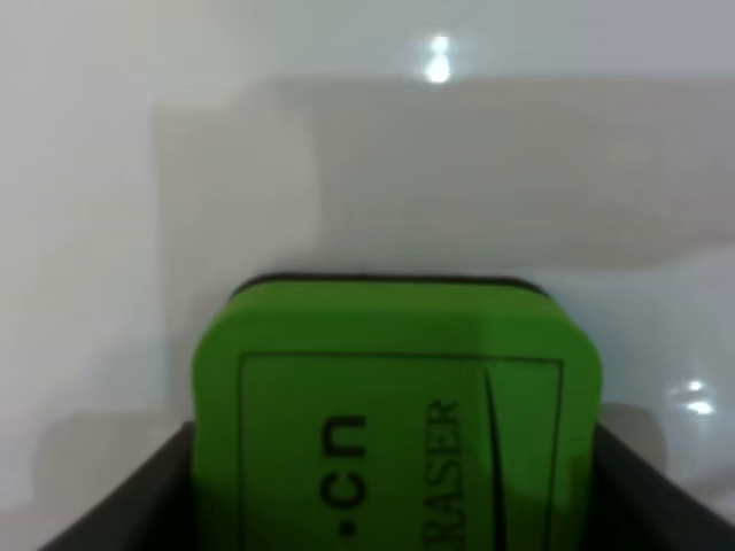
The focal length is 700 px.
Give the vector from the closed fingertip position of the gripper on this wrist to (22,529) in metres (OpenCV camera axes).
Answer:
(-0.063, 0.014, 0.002)

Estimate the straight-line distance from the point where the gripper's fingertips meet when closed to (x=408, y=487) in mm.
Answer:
24

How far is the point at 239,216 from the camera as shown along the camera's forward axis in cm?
10.3

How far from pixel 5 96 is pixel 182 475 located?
5.8cm

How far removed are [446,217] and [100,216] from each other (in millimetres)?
51

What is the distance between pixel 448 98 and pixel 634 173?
0.029 meters

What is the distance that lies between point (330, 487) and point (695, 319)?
0.060 m

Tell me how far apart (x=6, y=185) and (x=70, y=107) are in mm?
15

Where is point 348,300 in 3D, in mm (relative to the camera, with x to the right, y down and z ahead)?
(-3, 3, 93)

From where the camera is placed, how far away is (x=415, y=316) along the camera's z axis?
9.0 centimetres

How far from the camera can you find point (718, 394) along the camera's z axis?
0.111 m

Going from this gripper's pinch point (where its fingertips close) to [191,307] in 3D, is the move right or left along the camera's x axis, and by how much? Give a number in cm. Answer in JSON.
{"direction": "left", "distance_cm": 3.0}

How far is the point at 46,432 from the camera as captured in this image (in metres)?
0.116

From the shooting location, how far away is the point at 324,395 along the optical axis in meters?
0.093

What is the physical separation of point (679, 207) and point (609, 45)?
0.083 ft

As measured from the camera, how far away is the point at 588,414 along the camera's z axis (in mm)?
94

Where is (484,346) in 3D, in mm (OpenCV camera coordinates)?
(15, 9, 91)

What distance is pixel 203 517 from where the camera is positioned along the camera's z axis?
3.85 inches

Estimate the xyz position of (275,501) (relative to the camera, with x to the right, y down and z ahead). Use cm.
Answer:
(-1.3, 3.1, 9.7)

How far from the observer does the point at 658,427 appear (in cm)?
11.3

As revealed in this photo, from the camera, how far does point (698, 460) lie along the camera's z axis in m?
0.115
